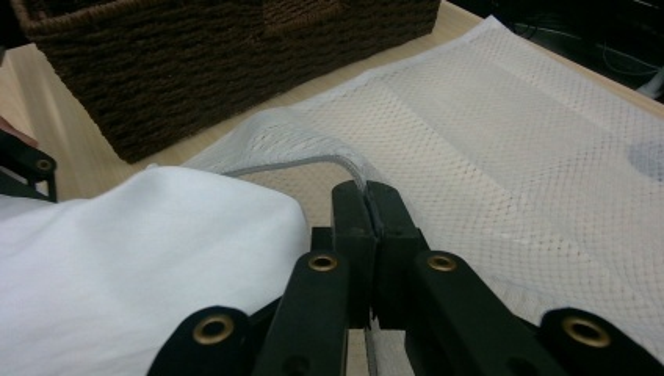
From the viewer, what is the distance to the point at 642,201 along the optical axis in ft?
0.85

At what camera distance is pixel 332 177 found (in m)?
0.28

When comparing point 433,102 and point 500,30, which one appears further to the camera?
point 500,30

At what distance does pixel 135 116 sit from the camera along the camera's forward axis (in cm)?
27.0

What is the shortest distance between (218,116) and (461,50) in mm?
279

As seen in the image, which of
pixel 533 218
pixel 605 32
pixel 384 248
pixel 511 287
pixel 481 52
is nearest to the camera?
pixel 384 248

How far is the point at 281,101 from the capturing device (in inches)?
13.47

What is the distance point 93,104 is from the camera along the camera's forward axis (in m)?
0.24

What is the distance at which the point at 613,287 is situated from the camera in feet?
0.71

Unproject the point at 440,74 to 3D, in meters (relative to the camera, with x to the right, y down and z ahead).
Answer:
(0.117, -0.121, 0.363)

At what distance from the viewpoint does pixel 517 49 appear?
0.38 meters

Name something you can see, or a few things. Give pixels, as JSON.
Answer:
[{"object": "garment", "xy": [141, 251]}]

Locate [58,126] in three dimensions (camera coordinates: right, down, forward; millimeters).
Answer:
(-265, -60, 328)

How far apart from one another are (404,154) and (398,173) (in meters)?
0.02

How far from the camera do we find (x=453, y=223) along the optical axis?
0.25 metres

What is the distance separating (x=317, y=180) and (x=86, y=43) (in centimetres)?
18.1

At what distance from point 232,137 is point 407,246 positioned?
0.26 meters

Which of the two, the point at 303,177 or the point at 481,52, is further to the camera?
the point at 481,52
